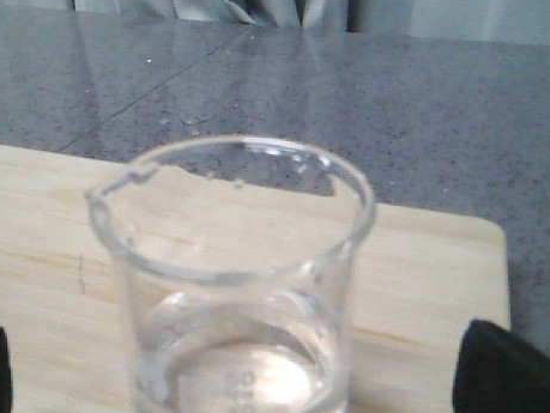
Operator: Find the distance between the point at 386,308 and the camera. I need it in cm.
Robot: Estimated at 16.6 centimetres.
Operator: Compare the depth of the point at 71,286 and the point at 229,362; which is closer to the camera?
Robot: The point at 229,362, it seems.
Operator: Determine the distance from the point at 386,153 to the point at 71,286. I need it in cm.
Robot: ~18.1 centimetres
Operator: please estimate depth for the point at 48,104
I need it in cm.
Robot: The point at 48,104 sits about 36.1 centimetres away.
Operator: In this picture, how far from the camera is the point at 236,85? I need it in cm.
Robot: That's 39.7 centimetres.
Operator: What distance is the point at 239,375 from the camera at? I need it in cm.
Robot: Depth: 12.6 centimetres.
Operator: Can you tell how far the point at 386,153 is from the camera? I need it in cm.
Robot: The point at 386,153 sits about 30.1 centimetres away.
Operator: If you measured straight from the point at 48,104 to the point at 236,85 with a ruler, what would you get? I need it in cm.
Robot: Best guess: 12.2 centimetres.
